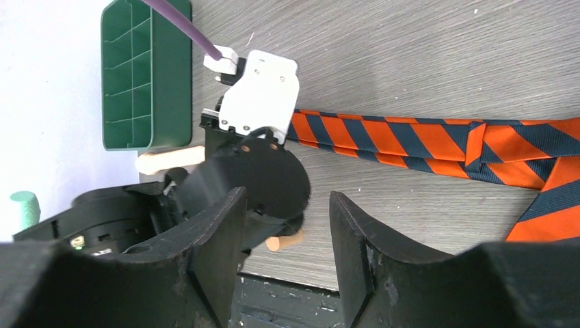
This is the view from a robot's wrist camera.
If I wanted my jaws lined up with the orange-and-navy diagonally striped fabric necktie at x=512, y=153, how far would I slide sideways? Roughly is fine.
Right by 19 cm.
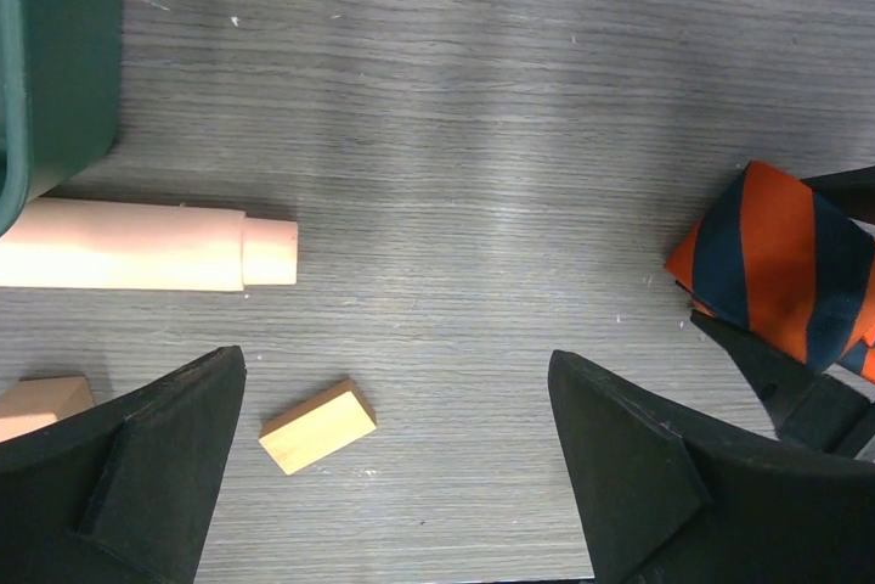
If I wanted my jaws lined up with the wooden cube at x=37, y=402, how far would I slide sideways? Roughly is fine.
Left by 15 cm.
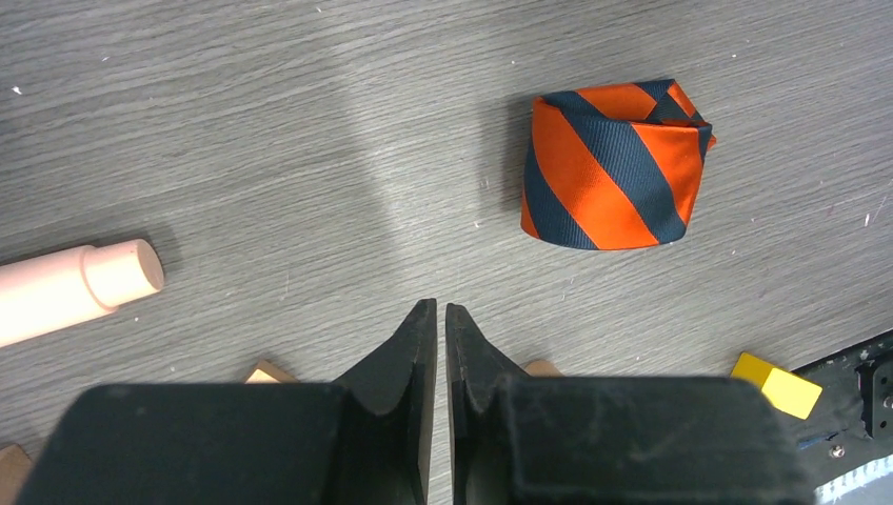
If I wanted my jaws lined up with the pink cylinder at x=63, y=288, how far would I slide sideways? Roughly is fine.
Left by 15 cm.
